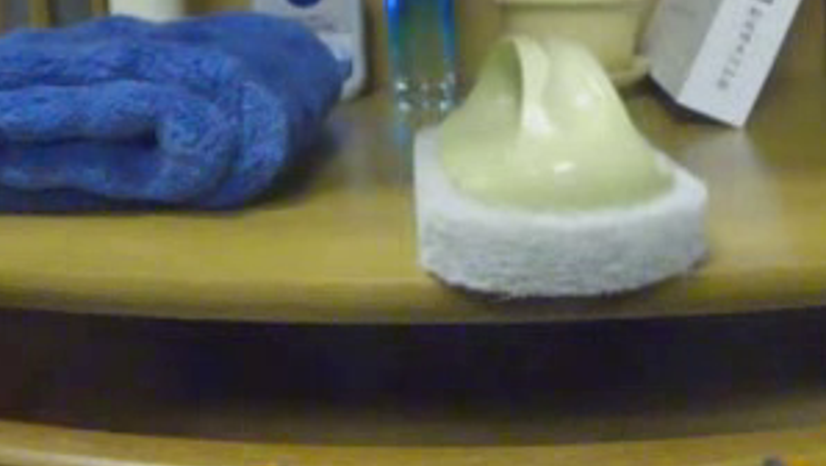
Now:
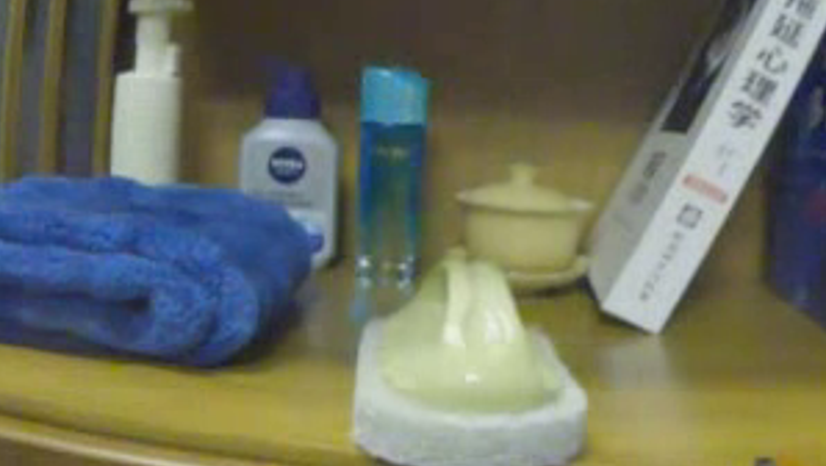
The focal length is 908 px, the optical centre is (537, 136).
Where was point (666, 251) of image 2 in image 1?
[743, 30]
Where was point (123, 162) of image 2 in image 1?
[120, 5]
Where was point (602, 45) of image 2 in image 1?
out of view
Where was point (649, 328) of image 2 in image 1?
[732, 122]
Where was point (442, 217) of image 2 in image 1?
[481, 27]
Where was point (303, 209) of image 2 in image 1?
[327, 32]
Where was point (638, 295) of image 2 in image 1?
[717, 83]
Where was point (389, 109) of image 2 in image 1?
out of view
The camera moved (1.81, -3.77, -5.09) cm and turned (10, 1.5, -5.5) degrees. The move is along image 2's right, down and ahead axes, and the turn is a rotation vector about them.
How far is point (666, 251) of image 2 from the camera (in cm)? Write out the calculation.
In image 1: (743, 30)
Lens distortion: too large to triangulate
Estimated depth ≈ 44.8 cm
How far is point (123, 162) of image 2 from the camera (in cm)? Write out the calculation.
In image 1: (120, 5)
Lens distortion: too large to triangulate
Estimated depth ≈ 52.6 cm
